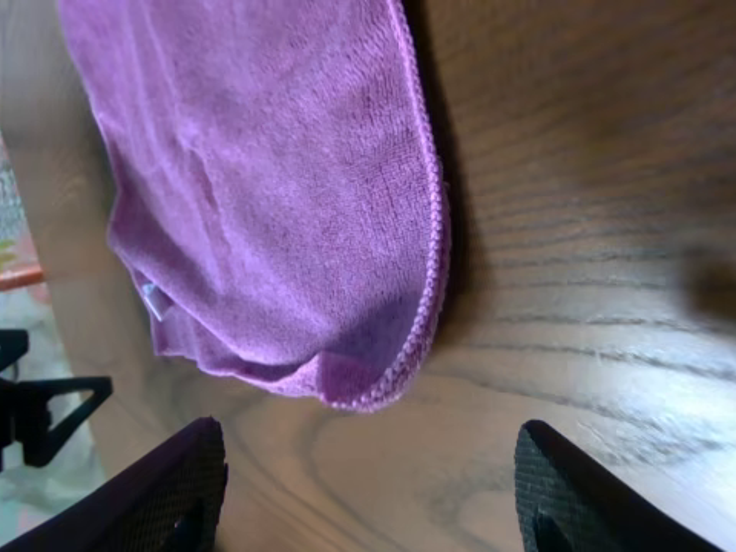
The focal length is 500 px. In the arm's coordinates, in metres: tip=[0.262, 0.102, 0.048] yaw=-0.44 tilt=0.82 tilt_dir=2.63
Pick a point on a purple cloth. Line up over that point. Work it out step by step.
Purple cloth: at (281, 223)
Spot straight below the gripper: (540, 342)
Error right in the image ≈ -0.124 m
Error up in the image ≈ 0.008 m
Image right, in the arm's axes = (cos(yaw), sin(yaw)) = (cos(-0.44), sin(-0.44)) = (0.905, -0.426)
Image up, in the arm's axes = (-sin(yaw), cos(yaw)) = (0.426, 0.905)
Move = error right × image right + error up × image up = -0.124 × (0.905, -0.426) + 0.008 × (0.426, 0.905) = (-0.109, 0.060) m
New position = tip + move = (0.262, 0.102) + (-0.109, 0.060) = (0.153, 0.162) m
Distance to move = √((-0.109)² + 0.060²) = 0.124 m
Lined up before moving (within 0.02 m)? 0.124 ≥ 0.02, so no
